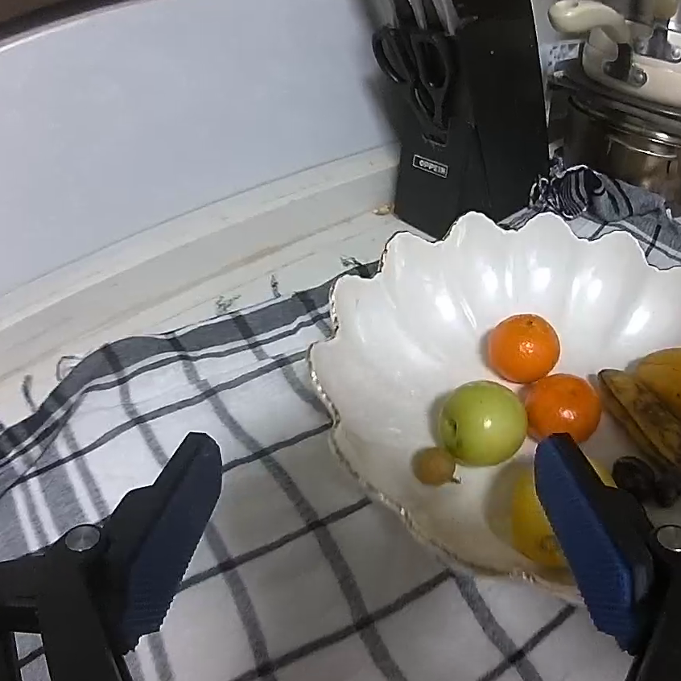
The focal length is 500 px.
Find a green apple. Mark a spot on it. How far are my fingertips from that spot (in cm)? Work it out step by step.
Where the fingertips would meet: pixel (376, 437), depth ≈ 13.1 cm
Green apple: pixel (480, 423), depth ≈ 24.8 cm
Forward = object depth - fingertip depth = 24.8 - 13.1 = 11.7 cm
Right of the fingertips ≈ 5.3 cm
Down from the fingertips ≈ 2.5 cm
Straight-line distance = sqrt(forward^2 + right^2 + down^2) = sqrt(11.7^2 + 5.3^2 + 2.5^2) = 13.1 cm
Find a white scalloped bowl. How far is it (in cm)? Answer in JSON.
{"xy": [545, 261], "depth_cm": 36.3}
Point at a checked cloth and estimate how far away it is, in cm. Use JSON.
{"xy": [303, 608], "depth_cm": 21.6}
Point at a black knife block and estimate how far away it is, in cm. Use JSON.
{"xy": [468, 117], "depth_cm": 39.5}
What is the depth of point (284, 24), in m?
0.367
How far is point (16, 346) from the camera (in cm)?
33.4
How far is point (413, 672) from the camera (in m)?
0.188
